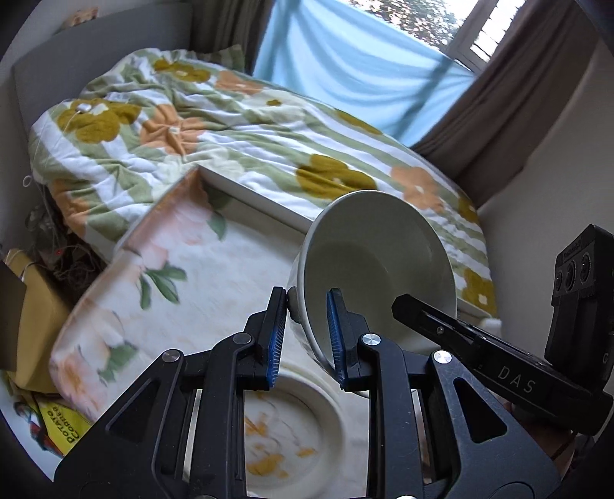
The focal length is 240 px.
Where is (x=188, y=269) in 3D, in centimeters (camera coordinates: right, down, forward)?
(-14.6, 4.1, 26.5)

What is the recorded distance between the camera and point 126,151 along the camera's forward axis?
516 millimetres

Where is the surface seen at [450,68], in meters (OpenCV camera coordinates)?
(0.803, -0.939, 0.889)

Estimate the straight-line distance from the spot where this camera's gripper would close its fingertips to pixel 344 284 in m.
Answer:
0.023

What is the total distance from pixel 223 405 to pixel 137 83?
1003mm

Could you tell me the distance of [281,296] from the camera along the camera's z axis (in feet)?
0.332

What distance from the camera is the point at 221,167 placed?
62.5cm

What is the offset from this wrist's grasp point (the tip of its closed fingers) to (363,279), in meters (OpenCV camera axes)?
(0.034, -0.009, 0.009)

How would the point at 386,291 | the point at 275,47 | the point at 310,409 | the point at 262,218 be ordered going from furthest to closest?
the point at 275,47
the point at 262,218
the point at 310,409
the point at 386,291

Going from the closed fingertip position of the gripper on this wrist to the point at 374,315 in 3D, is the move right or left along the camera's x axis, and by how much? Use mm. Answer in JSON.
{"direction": "right", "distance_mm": 43}

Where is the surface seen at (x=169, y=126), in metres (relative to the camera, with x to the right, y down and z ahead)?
(-0.461, -0.369, 0.633)

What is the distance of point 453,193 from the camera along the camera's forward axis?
1.007m

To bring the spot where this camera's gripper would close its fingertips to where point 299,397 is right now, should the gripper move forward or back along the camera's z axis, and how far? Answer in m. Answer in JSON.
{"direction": "forward", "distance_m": 0.070}

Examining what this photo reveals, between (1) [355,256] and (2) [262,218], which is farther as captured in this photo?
(2) [262,218]

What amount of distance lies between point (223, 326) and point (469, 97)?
1372 millimetres

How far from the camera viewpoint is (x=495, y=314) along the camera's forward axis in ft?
2.200

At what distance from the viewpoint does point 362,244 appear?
5.51 inches

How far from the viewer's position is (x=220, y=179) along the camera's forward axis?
325 mm

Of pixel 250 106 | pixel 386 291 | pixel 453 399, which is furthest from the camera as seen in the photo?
pixel 250 106

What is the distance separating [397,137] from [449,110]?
1.367ft

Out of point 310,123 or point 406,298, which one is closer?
point 406,298

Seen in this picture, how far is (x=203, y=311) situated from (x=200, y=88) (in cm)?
87.4

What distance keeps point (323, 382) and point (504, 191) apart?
1.472 metres

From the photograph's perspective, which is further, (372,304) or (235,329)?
(235,329)

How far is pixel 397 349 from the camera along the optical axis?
6.7 cm

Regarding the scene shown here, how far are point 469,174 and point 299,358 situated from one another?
144.1 cm

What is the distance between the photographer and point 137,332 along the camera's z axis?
0.199m
